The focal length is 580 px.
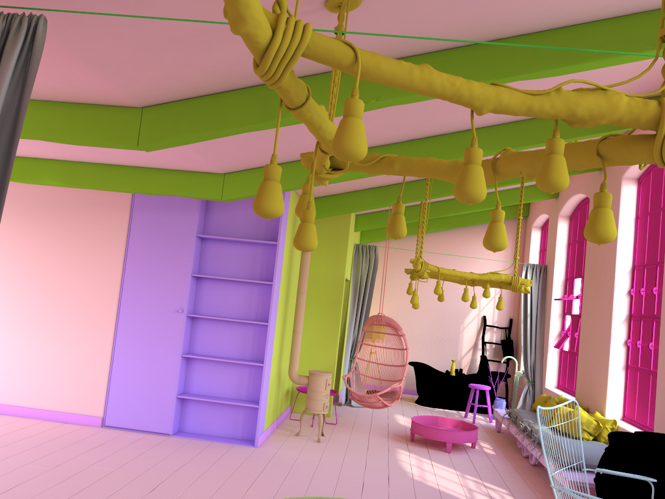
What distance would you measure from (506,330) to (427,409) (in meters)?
2.61

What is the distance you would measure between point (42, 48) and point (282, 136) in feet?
9.56

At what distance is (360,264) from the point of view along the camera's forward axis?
1013 cm

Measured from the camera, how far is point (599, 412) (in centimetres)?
696

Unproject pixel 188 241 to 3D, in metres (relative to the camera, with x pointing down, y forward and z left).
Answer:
(-0.17, 6.77, 1.70)

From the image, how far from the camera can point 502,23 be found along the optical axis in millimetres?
3561

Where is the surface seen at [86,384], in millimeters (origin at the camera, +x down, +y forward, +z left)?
(1512, 6761, 2893)

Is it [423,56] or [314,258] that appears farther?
[314,258]

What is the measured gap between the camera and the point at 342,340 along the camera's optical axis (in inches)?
396

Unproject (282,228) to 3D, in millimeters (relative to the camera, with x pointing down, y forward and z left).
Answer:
(-325, 6744, 589)

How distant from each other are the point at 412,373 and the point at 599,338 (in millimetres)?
5083

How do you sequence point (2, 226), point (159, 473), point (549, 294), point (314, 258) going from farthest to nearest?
1. point (549, 294)
2. point (314, 258)
3. point (2, 226)
4. point (159, 473)

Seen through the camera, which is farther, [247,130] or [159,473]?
[159,473]

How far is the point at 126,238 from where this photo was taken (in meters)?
6.87

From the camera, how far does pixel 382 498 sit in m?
5.26

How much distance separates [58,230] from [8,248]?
25.7 inches

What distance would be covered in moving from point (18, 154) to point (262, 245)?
2785mm

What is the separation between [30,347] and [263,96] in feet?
15.8

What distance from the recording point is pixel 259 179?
19.5 feet

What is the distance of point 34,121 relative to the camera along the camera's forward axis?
4.04 m

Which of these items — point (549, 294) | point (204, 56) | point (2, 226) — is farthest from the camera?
point (549, 294)

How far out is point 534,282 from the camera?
32.2 feet

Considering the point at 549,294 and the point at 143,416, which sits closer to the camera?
the point at 143,416
